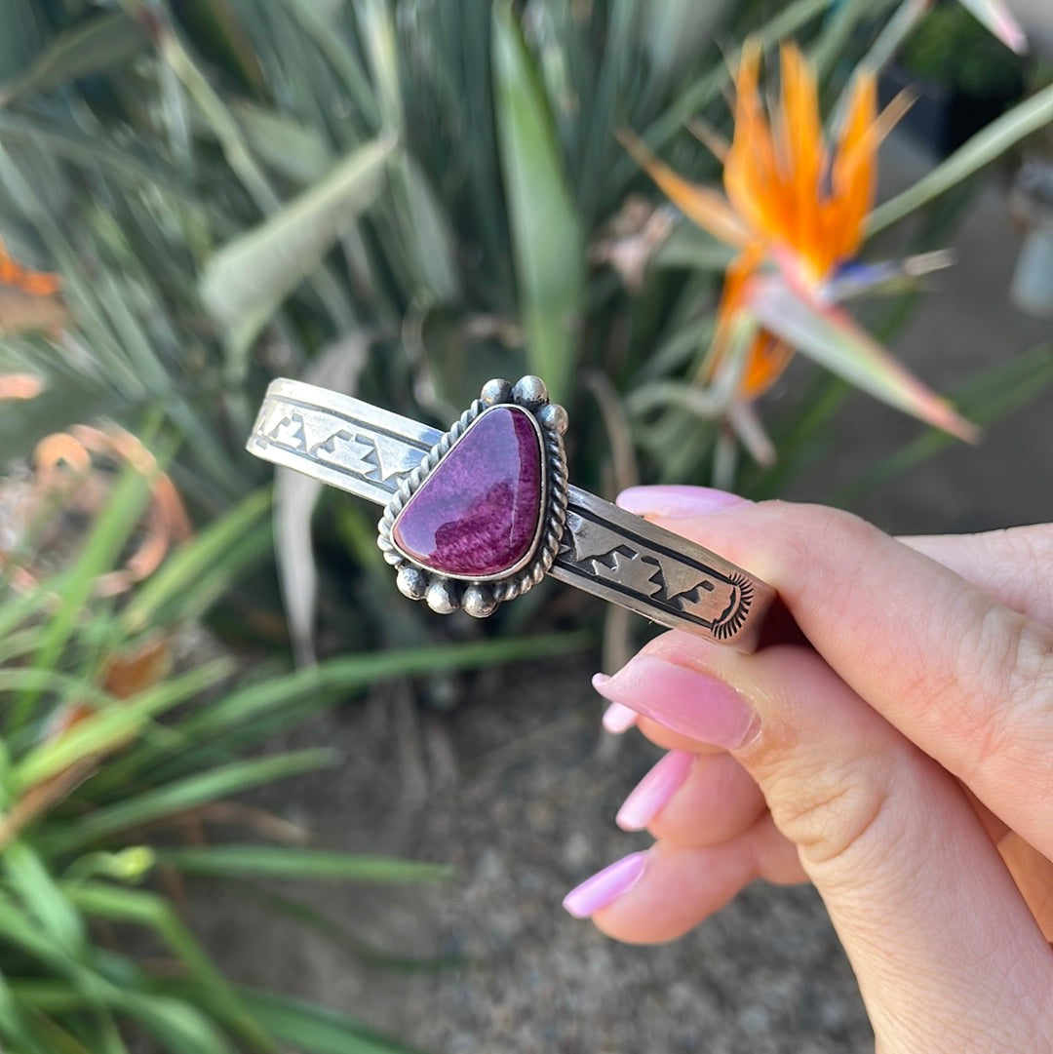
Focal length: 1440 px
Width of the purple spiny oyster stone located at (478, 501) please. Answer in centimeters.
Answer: 1.3
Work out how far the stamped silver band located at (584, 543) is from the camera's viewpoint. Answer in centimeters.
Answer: 15.5
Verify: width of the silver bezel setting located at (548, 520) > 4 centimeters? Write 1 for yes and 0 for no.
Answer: 0
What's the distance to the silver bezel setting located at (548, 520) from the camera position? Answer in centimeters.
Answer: 15.5
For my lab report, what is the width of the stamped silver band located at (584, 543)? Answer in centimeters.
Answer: 0.9
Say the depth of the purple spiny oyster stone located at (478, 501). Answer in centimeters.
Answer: 15.5
